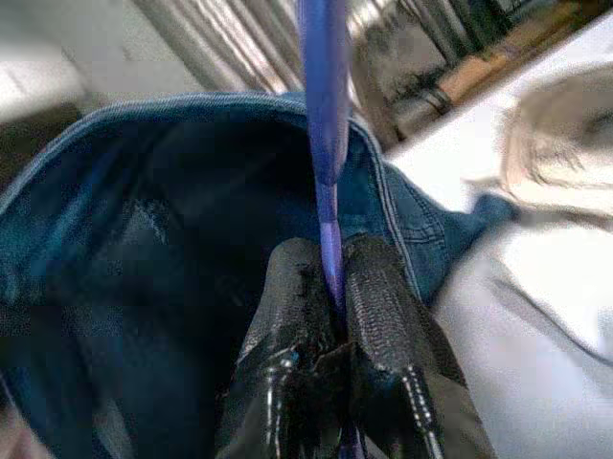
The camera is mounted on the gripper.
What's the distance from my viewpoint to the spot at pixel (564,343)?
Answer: Roughly 220 mm.
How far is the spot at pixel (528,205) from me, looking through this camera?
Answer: Roughly 321 mm.
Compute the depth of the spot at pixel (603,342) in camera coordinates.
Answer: Roughly 199 mm.
